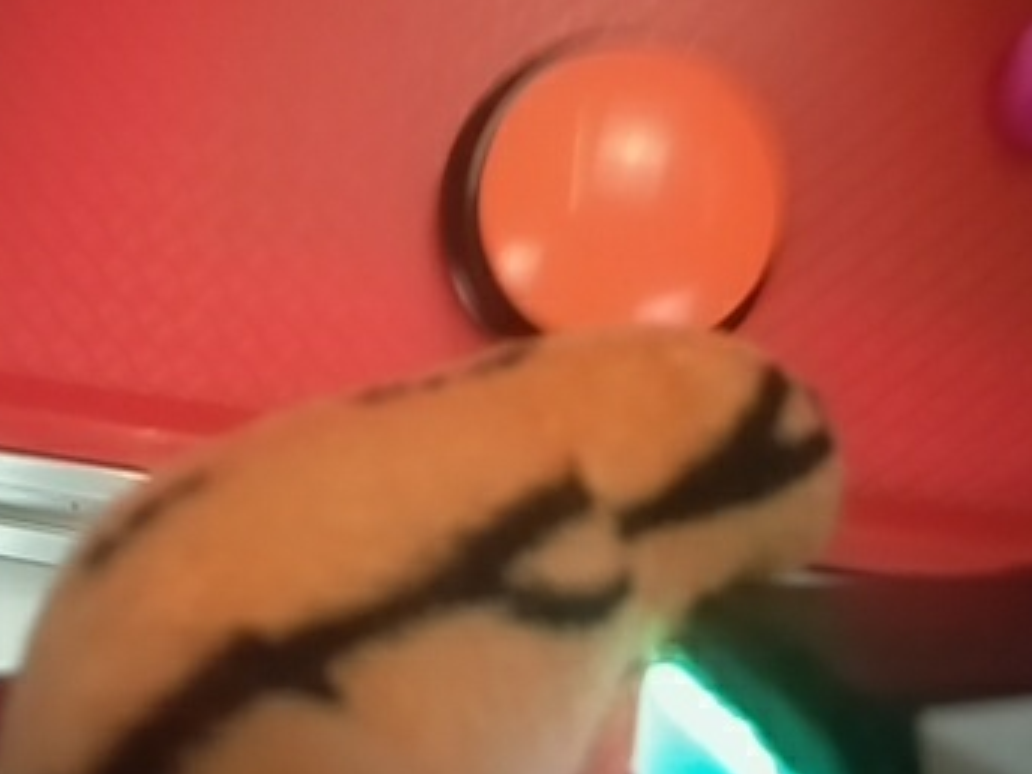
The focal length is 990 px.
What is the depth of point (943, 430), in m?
0.25
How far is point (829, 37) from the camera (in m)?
0.25
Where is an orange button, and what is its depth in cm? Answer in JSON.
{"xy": [625, 184], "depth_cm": 22.1}
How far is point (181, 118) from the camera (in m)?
0.26
